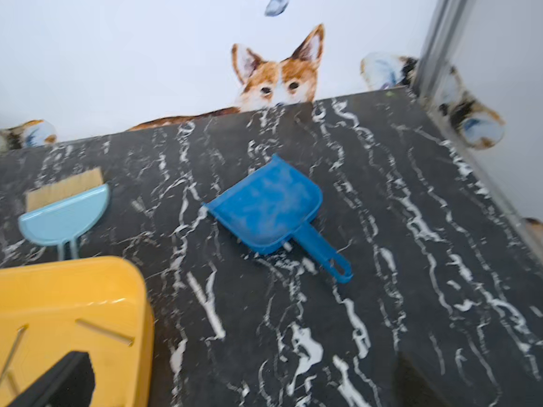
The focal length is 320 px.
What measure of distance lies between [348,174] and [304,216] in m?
0.095

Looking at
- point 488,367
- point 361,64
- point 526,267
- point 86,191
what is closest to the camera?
point 488,367

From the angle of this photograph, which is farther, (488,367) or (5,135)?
(5,135)

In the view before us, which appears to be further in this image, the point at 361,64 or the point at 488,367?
the point at 361,64

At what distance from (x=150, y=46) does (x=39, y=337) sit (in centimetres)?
39.3

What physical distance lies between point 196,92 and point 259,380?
1.377 feet

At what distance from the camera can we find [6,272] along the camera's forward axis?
299 millimetres

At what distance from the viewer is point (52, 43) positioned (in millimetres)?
432

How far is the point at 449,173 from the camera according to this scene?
17.25 inches

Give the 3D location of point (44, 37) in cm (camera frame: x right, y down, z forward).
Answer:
(-33.6, -22.9, 42.4)

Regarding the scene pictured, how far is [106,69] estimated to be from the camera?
473 mm

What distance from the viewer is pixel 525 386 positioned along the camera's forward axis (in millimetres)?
301

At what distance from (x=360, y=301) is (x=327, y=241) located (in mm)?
72

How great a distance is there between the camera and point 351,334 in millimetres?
326

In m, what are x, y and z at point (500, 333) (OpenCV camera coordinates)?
(0.212, 0.112, 0.326)

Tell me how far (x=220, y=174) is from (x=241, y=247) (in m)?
0.118

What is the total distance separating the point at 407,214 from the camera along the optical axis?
1.325ft

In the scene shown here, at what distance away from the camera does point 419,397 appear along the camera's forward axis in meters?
0.093

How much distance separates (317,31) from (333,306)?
390 millimetres

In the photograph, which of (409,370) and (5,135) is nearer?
(409,370)

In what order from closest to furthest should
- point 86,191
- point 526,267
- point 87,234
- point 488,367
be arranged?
point 488,367
point 526,267
point 87,234
point 86,191

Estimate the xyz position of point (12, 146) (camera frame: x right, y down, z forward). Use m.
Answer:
(-0.473, -0.098, 0.529)

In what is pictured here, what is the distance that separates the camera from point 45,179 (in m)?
0.462
